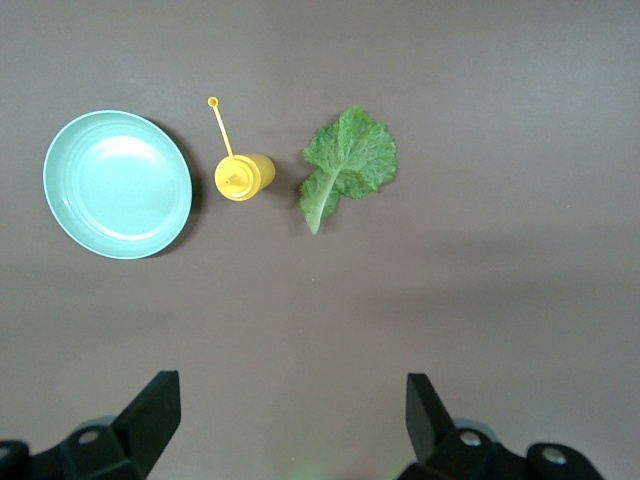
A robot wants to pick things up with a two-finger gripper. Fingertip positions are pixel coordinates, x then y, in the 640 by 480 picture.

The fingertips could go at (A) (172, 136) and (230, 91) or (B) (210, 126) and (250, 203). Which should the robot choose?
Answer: B

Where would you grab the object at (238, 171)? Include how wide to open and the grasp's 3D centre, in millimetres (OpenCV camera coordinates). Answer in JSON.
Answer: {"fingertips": [[206, 192], [267, 151]], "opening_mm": 80, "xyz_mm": [-91, -73, 409]}

